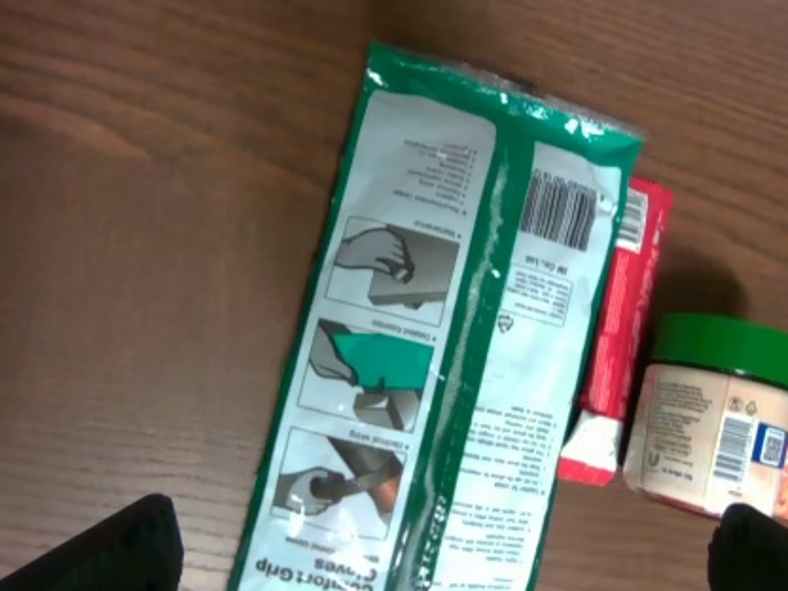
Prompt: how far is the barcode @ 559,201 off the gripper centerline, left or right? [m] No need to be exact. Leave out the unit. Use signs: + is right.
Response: +0.05

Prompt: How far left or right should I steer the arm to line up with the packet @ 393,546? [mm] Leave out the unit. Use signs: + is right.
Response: -25

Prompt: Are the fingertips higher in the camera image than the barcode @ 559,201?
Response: no

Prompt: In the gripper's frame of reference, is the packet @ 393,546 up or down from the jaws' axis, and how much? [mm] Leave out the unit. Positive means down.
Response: +132

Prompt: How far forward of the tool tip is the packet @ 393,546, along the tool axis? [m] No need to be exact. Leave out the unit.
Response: 0.12

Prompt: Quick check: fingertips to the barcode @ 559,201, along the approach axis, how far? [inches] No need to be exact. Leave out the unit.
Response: 8

